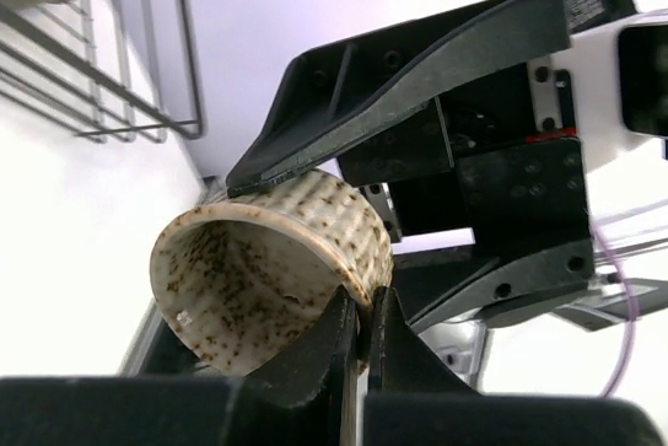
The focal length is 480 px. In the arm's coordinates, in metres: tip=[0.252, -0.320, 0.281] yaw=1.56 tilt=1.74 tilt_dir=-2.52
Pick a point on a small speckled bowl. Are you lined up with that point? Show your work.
Small speckled bowl: pixel (247, 268)
Where the gripper would land if lowered straight down: (185, 342)
Offset right in the picture ≈ -0.012 m, after correcting for the viewing angle (in raw pixels, the point is right of the landing spot)
Offset up in the picture ≈ 0.024 m
Picture right, in the arm's axes = (cos(yaw), sin(yaw)) = (cos(1.56), sin(1.56)) = (0.011, 1.000)
Picture up, in the arm's axes = (-sin(yaw), cos(yaw)) = (-1.000, 0.011)
Move = offset right × picture right + offset up × picture up = -0.012 × (0.011, 1.000) + 0.024 × (-1.000, 0.011) = (-0.024, -0.012) m
Goal = tip + move = (0.252, -0.320) + (-0.024, -0.012) = (0.228, -0.332) m
Distance to move = √((-0.024)² + (-0.012)²) = 0.027 m
Lined up (within 0.02 m)? 0.027 ≥ 0.02, so no
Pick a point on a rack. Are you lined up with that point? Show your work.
Rack: pixel (42, 74)
Where the gripper would land if lowered straight down: (185, 342)
Offset right in the picture ≈ -0.170 m
Offset up in the picture ≈ 0.288 m
Picture right, in the arm's axes = (cos(yaw), sin(yaw)) = (cos(1.56), sin(1.56)) = (0.011, 1.000)
Picture up, in the arm's axes = (-sin(yaw), cos(yaw)) = (-1.000, 0.011)
Move = offset right × picture right + offset up × picture up = -0.170 × (0.011, 1.000) + 0.288 × (-1.000, 0.011) = (-0.290, -0.167) m
Goal = tip + move = (0.252, -0.320) + (-0.290, -0.167) = (-0.038, -0.487) m
Distance to move = √((-0.290)² + (-0.167)²) = 0.335 m
Lined up (within 0.02 m)? 0.335 ≥ 0.02, so no
